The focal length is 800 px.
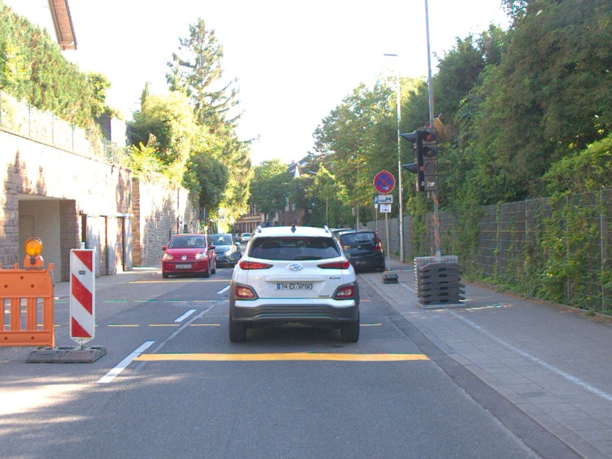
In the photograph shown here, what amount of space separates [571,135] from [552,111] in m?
0.91

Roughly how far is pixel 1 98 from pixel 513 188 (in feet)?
45.1

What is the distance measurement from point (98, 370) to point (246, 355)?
1902mm

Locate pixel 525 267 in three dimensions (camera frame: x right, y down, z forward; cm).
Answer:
(461, 75, 1701)

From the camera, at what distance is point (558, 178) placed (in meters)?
14.9

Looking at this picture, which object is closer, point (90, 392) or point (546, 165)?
point (90, 392)

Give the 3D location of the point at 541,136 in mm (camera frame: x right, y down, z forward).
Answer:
(4843, -1812, 16667)

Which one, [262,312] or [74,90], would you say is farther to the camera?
[74,90]

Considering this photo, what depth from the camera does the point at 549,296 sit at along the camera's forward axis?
15.2 meters

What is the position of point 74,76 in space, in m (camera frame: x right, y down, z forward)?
(-8.32, -5.24, 28.39)

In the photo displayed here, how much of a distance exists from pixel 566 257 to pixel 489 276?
571 cm

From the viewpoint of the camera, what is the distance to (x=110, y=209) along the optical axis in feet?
95.8

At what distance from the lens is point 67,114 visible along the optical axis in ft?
90.6

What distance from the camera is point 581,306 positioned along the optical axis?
13742 millimetres

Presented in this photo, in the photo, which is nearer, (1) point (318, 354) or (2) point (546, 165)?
(1) point (318, 354)

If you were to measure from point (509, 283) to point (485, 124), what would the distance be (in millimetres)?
3402

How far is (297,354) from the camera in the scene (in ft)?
32.6

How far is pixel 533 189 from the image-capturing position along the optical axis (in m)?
17.4

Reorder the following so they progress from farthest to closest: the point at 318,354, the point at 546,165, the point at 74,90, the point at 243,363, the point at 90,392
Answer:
the point at 74,90
the point at 546,165
the point at 318,354
the point at 243,363
the point at 90,392

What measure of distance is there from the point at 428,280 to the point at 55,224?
569 inches

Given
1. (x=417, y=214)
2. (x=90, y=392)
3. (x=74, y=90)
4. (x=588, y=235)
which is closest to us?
(x=90, y=392)

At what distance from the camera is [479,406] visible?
275 inches

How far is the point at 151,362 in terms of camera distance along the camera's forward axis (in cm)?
934
